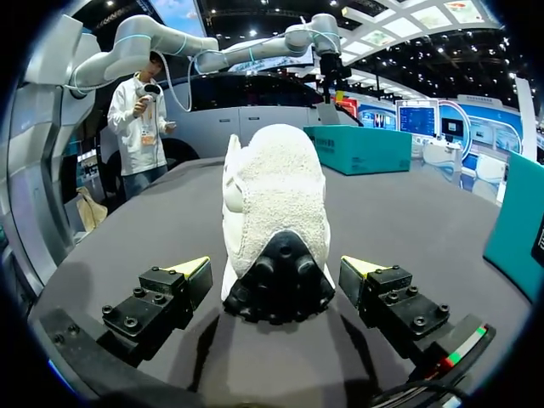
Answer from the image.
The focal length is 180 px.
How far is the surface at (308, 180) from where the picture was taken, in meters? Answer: About 0.108 m.
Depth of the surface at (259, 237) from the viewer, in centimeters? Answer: About 10.6 cm.
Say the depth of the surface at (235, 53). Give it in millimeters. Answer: About 542 mm.
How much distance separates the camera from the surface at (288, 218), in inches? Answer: About 4.2 in.
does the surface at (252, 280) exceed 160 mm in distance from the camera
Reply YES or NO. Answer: NO.
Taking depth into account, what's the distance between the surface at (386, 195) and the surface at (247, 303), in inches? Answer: About 13.4 in.
